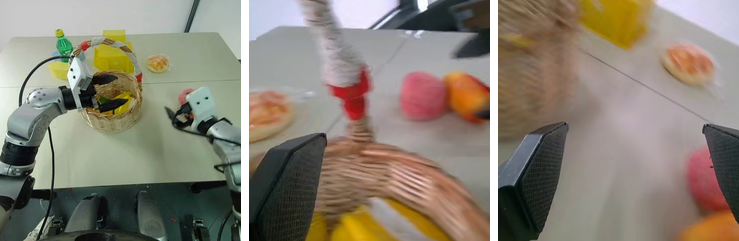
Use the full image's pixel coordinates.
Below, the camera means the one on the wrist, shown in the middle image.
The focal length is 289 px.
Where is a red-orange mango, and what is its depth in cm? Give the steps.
Position in the image: (470, 94)
Opposite edges: (456, 113), (475, 78)
Apparent size = √((475 − 456)² + (113 − 78)²) = 40 px
True size ≈ 5.0 cm
Depth = focal length × true size ÷ apparent size = 289 × 5.0 ÷ 40 = 36.1 cm
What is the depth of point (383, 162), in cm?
20.1
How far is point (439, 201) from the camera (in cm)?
18.4
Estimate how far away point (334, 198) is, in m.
0.229
